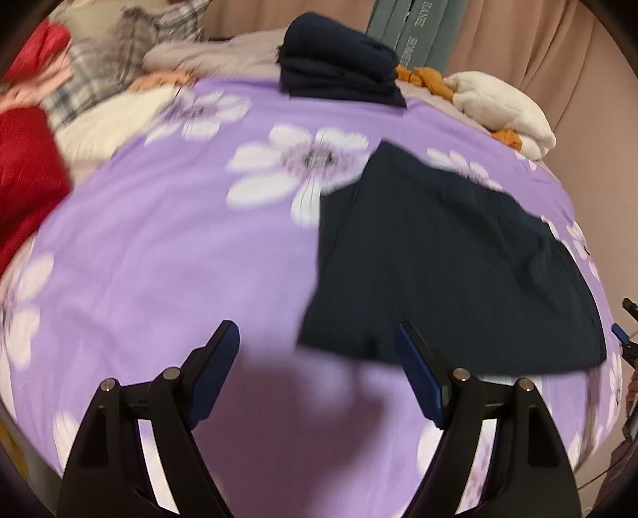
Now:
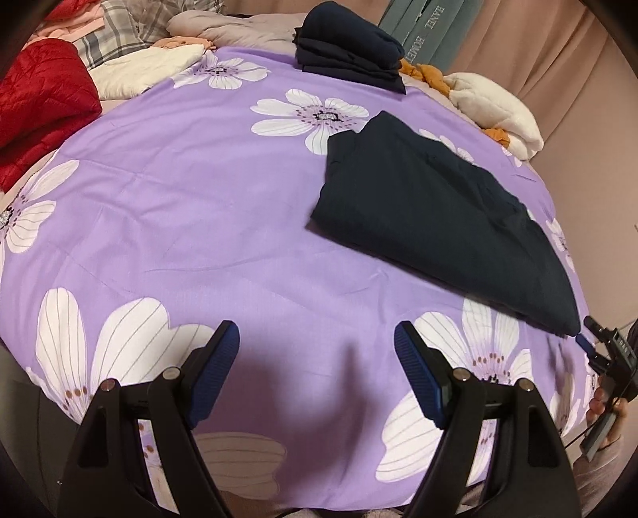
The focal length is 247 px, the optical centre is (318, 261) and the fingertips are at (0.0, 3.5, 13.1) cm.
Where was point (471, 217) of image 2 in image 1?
[496, 274]
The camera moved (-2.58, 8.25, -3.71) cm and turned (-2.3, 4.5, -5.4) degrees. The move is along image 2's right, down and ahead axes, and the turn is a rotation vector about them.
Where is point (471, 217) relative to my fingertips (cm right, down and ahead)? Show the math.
Same point in image 1: (496, 274)
Lens distortion: too large to triangulate
Estimated depth: about 28.0 cm
Right of the camera: about 20.3 cm
Down from the camera: about -5.9 cm
Offset = (right, down, depth) - fingertips = (20.3, -5.9, 28.0) - (0.0, 3.5, 13.1) = (20.3, -9.4, 14.9) cm
Would the fingertips close on that exact spot? no
